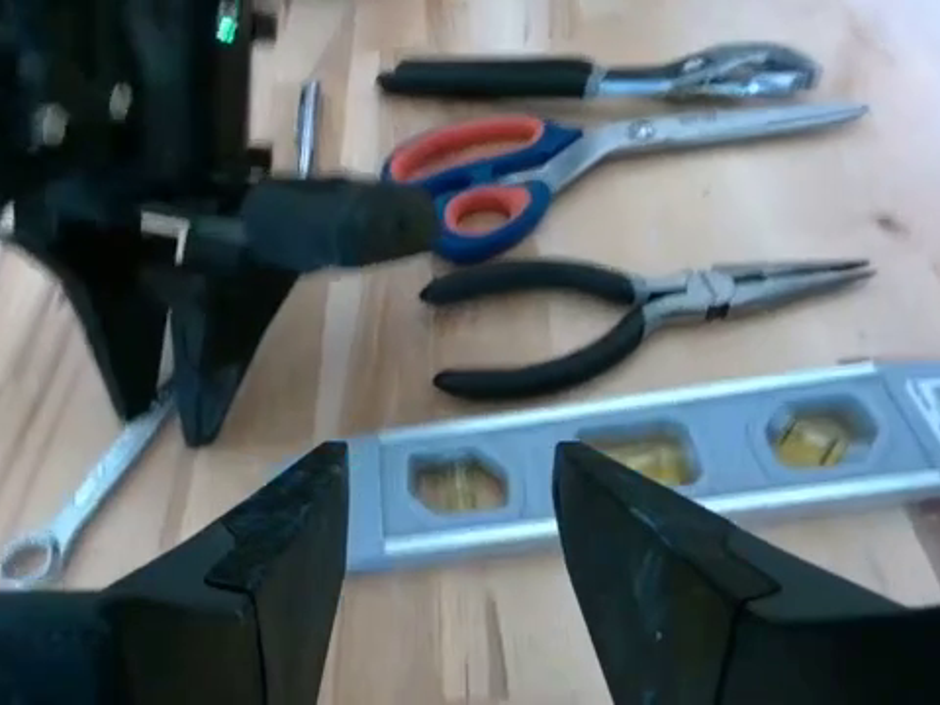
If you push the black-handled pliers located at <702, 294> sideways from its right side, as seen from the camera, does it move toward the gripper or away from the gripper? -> toward the gripper
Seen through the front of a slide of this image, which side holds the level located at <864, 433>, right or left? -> right
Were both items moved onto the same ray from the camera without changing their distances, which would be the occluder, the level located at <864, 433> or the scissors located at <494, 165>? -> the level
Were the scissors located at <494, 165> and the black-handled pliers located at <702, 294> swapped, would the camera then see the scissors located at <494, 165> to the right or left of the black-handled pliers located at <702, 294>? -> right
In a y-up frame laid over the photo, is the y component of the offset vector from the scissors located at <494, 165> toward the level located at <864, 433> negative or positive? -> negative
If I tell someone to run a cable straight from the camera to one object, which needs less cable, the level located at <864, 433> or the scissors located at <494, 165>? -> the level
